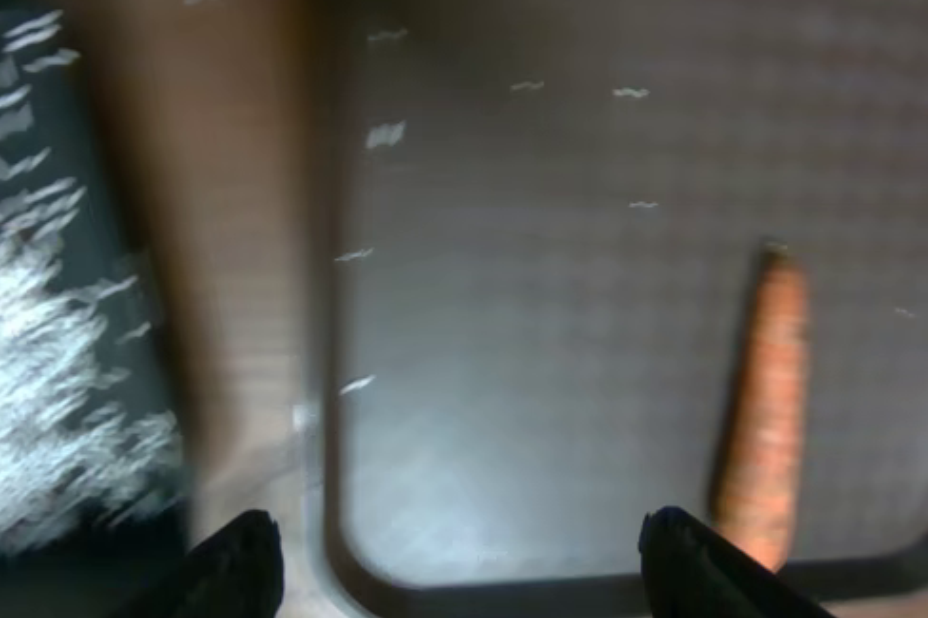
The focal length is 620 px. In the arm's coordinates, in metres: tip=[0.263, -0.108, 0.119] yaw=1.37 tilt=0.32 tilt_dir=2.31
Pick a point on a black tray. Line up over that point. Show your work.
Black tray: at (814, 111)
Where the gripper would land: (385, 345)
Gap right in the image: about 0.158 m
Gap up in the image: about 0.085 m
Image right, in the arm's axes = (cos(yaw), sin(yaw)) = (cos(1.37), sin(1.37)) = (0.199, 0.980)
Image up, in the arm's axes = (-sin(yaw), cos(yaw)) = (-0.980, 0.199)
Move = gap right * image right + gap up * image up = 0.158 * (0.199, 0.980) + 0.085 * (-0.980, 0.199) = (-0.052, 0.172) m
Goal = tip + move = (0.263, -0.108) + (-0.052, 0.172) = (0.211, 0.064) m
Distance to move = sqrt((-0.052)^2 + 0.172^2) = 0.180 m
Lined up to begin with (within 0.02 m)? 0.180 >= 0.02, so no
